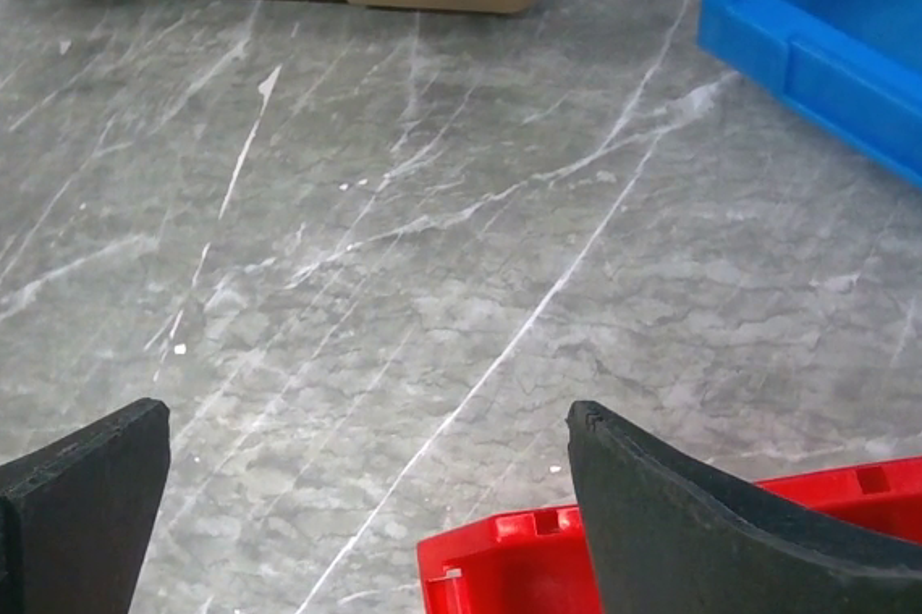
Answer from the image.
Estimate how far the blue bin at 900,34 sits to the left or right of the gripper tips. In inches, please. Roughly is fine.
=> right by 9 in
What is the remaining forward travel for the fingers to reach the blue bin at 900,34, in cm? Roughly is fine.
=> 21 cm
